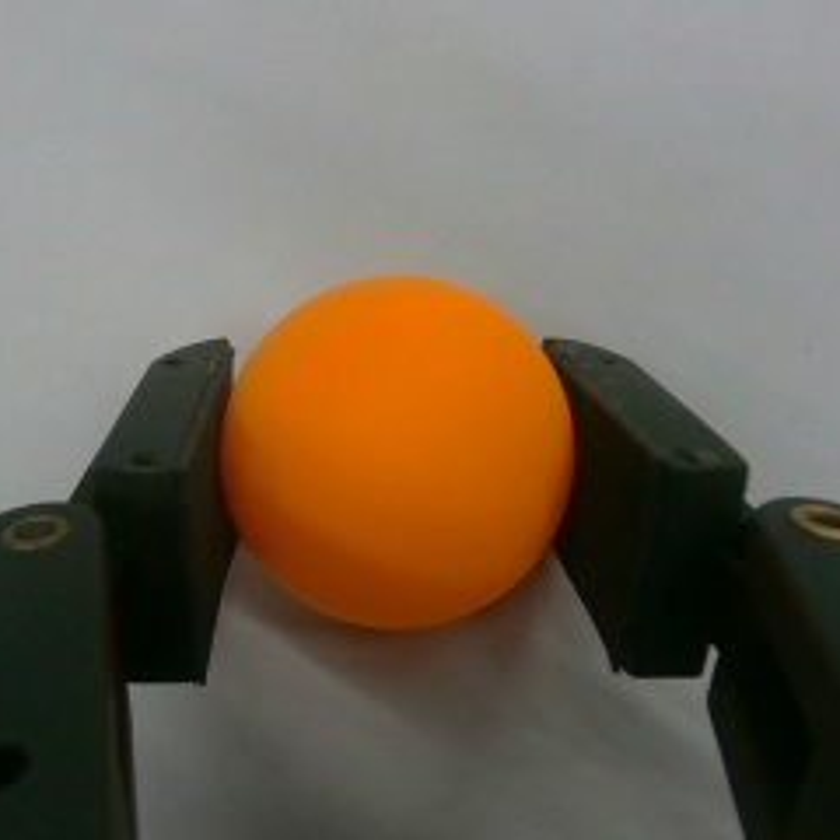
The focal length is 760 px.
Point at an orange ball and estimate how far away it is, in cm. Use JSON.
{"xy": [397, 446], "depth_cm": 7.6}
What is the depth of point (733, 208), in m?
0.122
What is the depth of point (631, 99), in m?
0.128
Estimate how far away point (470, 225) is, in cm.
12.1
